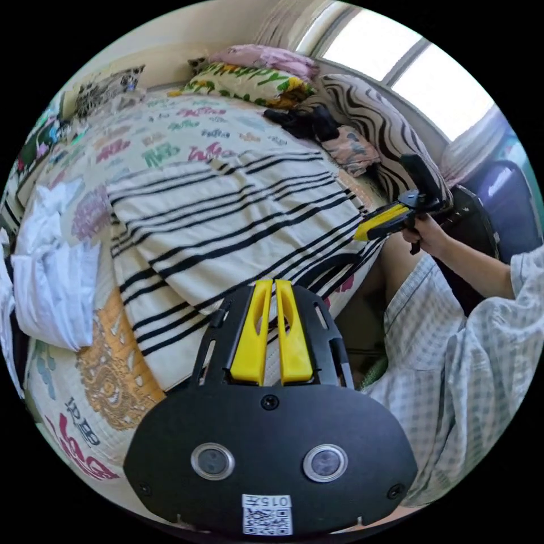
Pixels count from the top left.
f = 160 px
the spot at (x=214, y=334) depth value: 8 centimeters
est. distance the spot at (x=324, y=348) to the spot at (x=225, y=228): 22 centimeters
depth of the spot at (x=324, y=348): 7 centimeters
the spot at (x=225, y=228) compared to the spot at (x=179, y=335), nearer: the spot at (x=179, y=335)
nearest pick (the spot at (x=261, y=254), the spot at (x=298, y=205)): the spot at (x=261, y=254)
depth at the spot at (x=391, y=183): 47 centimeters
